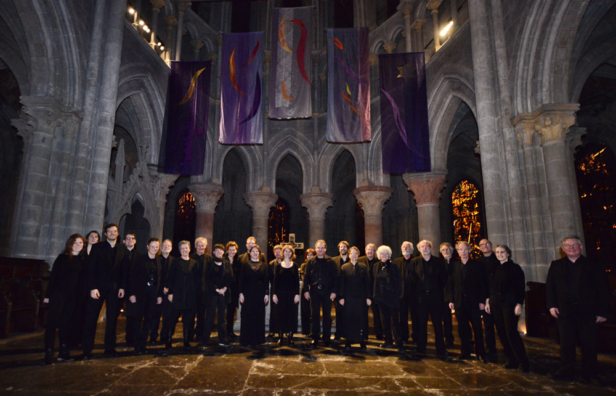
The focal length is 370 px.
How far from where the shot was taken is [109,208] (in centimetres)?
920

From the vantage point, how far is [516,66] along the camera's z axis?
777 centimetres

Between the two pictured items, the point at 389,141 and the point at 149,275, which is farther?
the point at 389,141

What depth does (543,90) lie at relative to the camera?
7.46m

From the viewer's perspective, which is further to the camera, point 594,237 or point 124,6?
point 594,237

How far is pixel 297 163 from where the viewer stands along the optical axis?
1906 cm

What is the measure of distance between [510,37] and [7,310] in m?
10.7

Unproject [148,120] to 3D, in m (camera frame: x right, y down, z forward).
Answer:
(-4.98, -2.41, 11.48)

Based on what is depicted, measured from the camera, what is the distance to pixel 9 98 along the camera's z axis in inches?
497

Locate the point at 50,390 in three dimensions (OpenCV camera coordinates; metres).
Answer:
(-2.27, 1.69, 3.25)

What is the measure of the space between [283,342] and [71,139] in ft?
20.1

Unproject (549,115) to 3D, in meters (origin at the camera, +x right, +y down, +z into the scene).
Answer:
(4.71, -1.60, 7.17)

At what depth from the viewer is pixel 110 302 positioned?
467 cm

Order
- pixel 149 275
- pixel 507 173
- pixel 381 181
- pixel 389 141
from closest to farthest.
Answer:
1. pixel 149 275
2. pixel 507 173
3. pixel 389 141
4. pixel 381 181

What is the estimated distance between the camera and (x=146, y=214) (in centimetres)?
1051

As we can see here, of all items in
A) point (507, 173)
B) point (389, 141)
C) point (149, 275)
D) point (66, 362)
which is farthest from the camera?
point (389, 141)

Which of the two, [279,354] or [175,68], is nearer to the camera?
[279,354]

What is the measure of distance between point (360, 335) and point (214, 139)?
34.5ft

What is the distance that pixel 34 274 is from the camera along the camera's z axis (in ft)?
21.7

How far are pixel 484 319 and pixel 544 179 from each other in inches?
156

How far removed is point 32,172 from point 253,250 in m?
5.16

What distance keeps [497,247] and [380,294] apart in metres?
1.69

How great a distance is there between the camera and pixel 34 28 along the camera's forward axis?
302 inches
